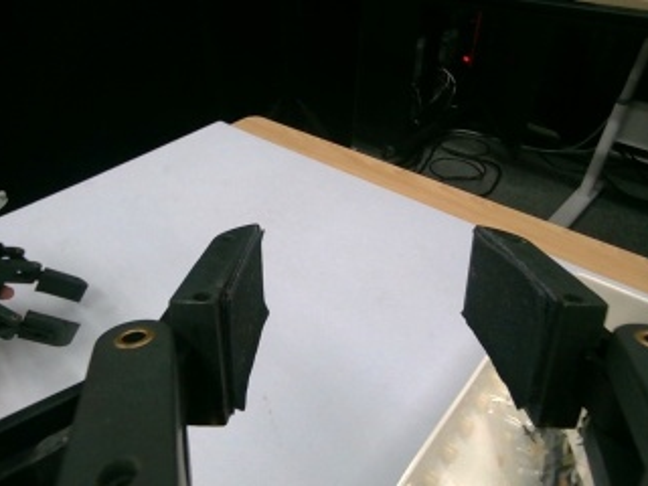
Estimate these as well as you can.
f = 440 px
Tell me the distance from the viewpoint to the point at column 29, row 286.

1.5 feet

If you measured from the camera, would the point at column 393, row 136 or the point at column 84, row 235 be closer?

the point at column 84, row 235

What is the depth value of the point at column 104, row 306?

1.4 feet

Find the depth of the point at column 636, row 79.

4.3 feet

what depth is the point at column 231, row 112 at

5.0 feet

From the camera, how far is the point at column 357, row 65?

5.2 feet

